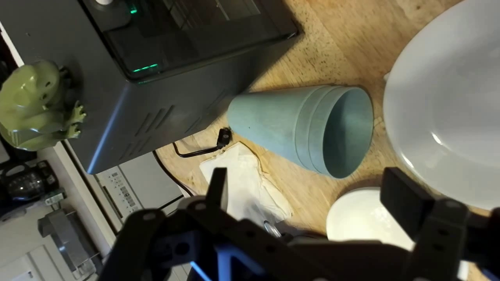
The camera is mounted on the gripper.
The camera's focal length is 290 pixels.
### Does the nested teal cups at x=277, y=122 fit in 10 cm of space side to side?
Yep

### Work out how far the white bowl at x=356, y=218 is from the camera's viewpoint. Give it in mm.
I'd say 345 mm.

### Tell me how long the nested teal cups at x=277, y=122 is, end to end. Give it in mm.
That's around 167 mm.

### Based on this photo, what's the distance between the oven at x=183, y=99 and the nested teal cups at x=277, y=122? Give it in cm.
About 9.5 cm, straight-line.

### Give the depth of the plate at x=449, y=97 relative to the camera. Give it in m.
I'd estimate 0.246 m.

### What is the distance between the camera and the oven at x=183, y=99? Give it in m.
I'd estimate 0.279 m.

